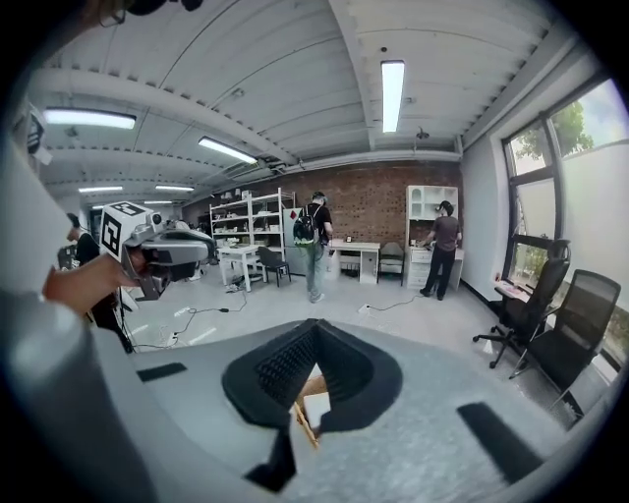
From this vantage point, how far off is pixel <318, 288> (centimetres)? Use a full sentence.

Along the camera's viewing axis, pixel <318, 288> is 222.5 cm out.

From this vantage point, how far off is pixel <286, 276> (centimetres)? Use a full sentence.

Along the camera's viewing axis, pixel <286, 276> is 337.3 cm out.

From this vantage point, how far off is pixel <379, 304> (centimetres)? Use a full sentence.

Along the camera's viewing axis, pixel <379, 304> is 202.5 cm out.

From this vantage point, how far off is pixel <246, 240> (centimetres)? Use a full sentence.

Along the camera's viewing axis, pixel <246, 240> is 383.3 cm out.

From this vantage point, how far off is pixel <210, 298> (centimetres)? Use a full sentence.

Along the camera's viewing axis, pixel <210, 298> is 224.8 cm out.

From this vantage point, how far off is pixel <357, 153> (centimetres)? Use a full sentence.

Along the camera's viewing axis, pixel <357, 153> is 258.5 cm out.

